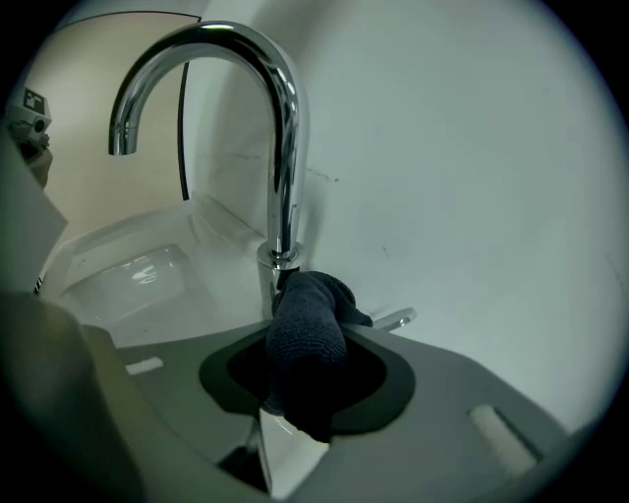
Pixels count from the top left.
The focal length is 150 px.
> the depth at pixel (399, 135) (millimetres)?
~90 mm
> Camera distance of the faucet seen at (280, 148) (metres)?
~0.074 m
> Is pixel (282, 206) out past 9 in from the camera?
No
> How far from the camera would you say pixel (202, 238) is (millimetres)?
~304 mm
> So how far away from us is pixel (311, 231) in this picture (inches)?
~7.2 in
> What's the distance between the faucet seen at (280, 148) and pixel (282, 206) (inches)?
~1.4 in
